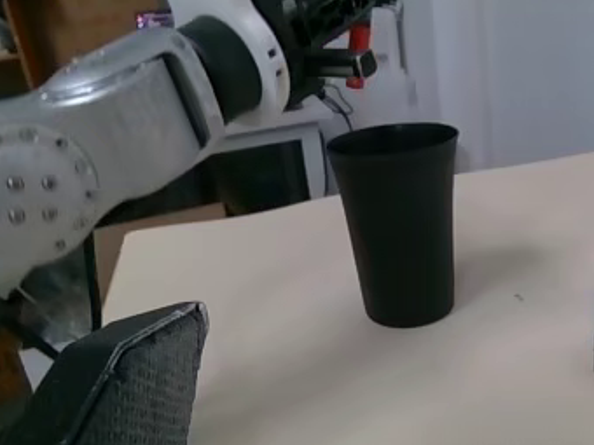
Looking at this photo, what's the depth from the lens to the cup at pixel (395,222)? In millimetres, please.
387 millimetres.
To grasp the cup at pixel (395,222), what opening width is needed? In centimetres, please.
6.3 centimetres.
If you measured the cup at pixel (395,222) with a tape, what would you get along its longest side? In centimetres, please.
12.7 centimetres.
